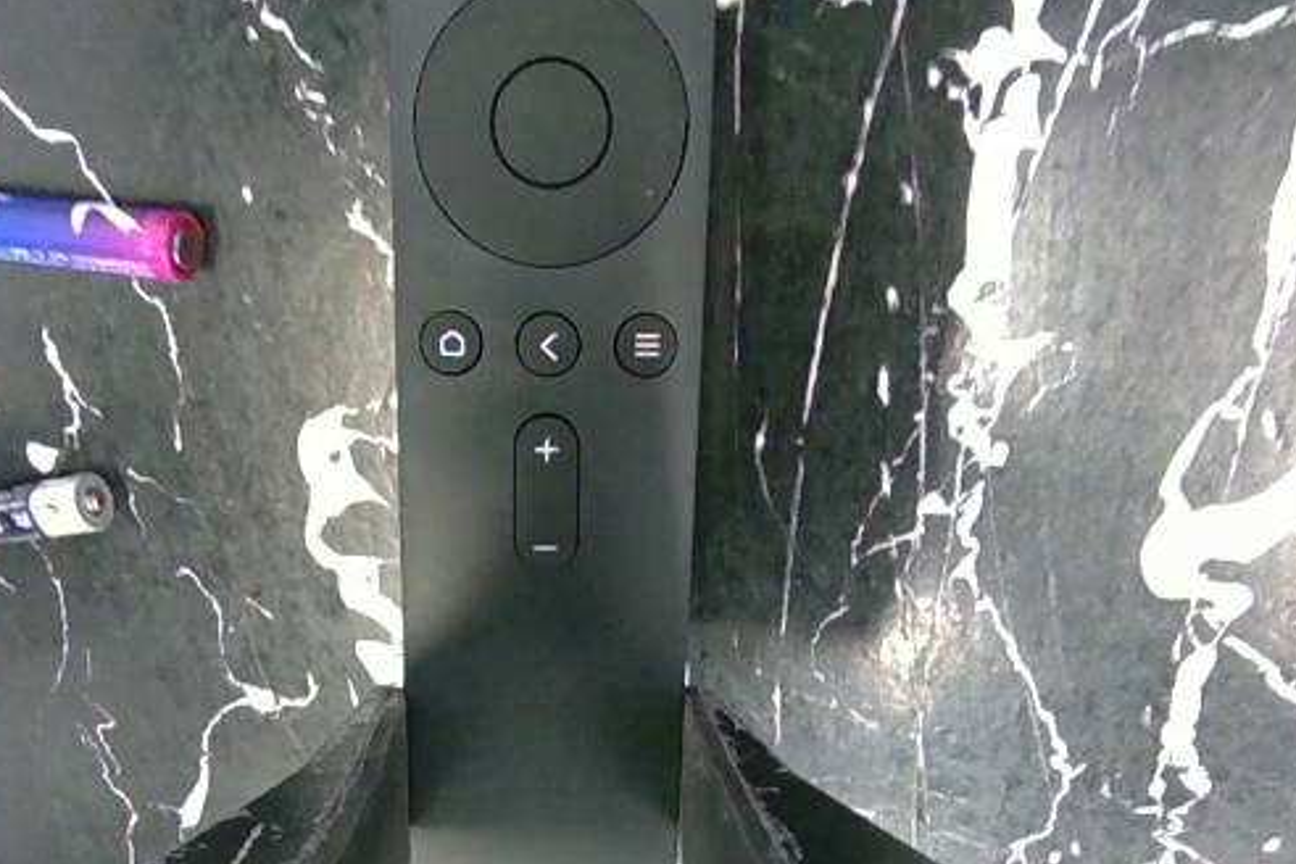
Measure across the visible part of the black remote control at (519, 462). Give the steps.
Actual size ≈ 3.7 cm
Endpoints: (401, 462), (694, 462)
Apparent size = 694 - 401 = 293 px
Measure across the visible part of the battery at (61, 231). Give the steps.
Actual size ≈ 1.0 cm
Endpoints: (58, 267), (64, 199)
Apparent size = √((64 - 58)² + (267 - 199)²) = 68 px
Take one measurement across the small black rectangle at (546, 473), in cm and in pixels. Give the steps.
Actual size ≈ 1.9 cm
Endpoints: (546, 417), (546, 565)
Apparent size = 565 - 417 = 148 px
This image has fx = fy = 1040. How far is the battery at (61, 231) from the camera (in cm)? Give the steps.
Depth = focal length × actual size / apparent size = 1040 × 1.0 / 68 = 15.3 cm
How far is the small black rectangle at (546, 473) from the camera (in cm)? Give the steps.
Depth = focal length × actual size / apparent size = 1040 × 1.9 / 148 = 13.4 cm
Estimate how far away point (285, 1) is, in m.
0.143
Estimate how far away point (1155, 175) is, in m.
0.128
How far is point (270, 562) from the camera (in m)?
0.181
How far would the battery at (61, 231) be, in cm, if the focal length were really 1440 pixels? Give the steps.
Depth = focal length × actual size / apparent size = 1440 × 1.0 / 68 = 21.2 cm
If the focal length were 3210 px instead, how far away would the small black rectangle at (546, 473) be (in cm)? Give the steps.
Depth = focal length × actual size / apparent size = 3210 × 1.9 / 148 = 41.2 cm
